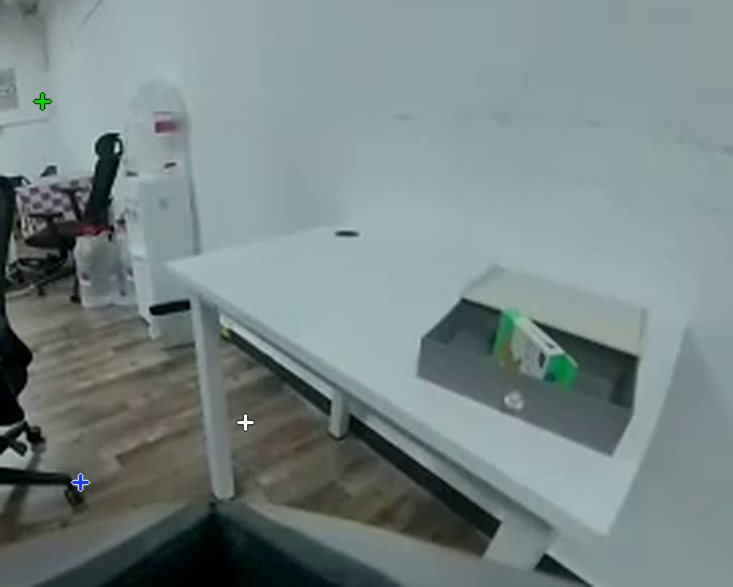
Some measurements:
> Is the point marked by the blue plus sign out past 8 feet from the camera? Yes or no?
no
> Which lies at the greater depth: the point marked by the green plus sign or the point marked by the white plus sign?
the point marked by the green plus sign
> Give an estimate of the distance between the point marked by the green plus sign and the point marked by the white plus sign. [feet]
15.6 feet
